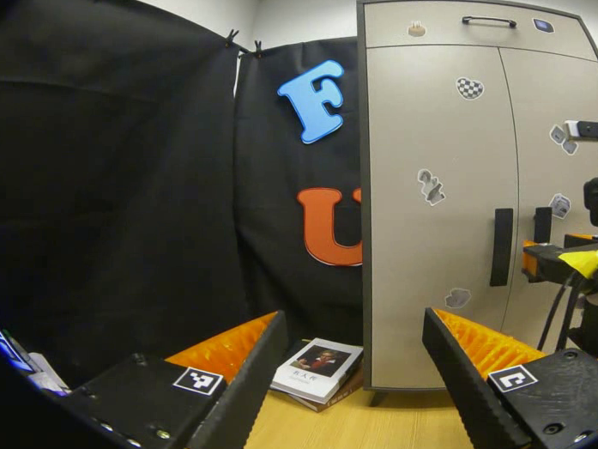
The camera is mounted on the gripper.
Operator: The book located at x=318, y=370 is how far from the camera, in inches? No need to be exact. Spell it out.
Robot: twenty-four inches
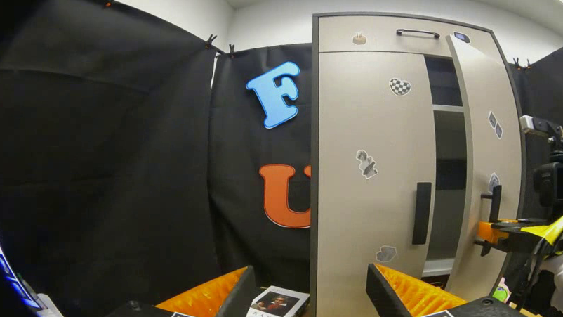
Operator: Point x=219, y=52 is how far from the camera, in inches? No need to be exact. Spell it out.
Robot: forty inches
